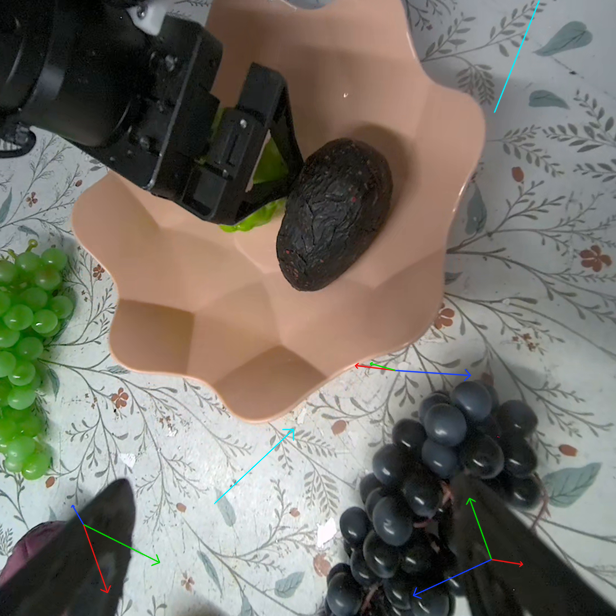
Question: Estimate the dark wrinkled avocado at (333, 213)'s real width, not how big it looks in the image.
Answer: ~2.2 inches

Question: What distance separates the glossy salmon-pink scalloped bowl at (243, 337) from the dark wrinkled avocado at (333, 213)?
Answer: ~3.9 inches

